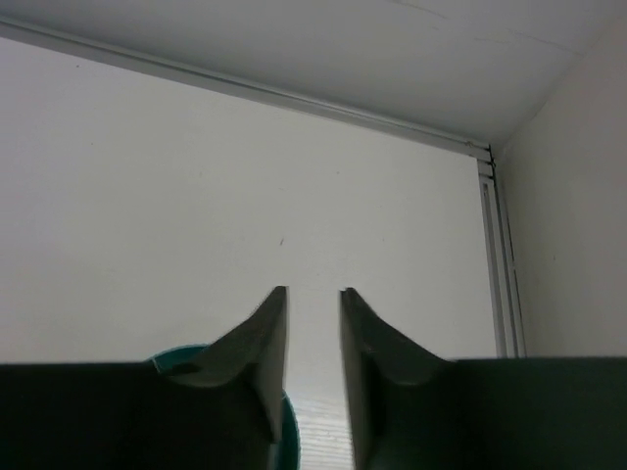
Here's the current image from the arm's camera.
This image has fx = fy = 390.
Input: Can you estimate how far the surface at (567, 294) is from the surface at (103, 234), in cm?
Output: Just about 53.0 cm.
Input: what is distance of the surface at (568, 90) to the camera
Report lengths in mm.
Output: About 516 mm from the camera.
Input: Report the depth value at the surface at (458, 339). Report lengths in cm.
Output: Depth: 44.7 cm.
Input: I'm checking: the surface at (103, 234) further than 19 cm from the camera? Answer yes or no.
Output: Yes
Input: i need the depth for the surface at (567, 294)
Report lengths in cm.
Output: Maybe 44.7 cm.
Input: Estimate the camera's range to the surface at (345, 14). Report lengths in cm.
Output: The surface at (345, 14) sits about 49.9 cm away.
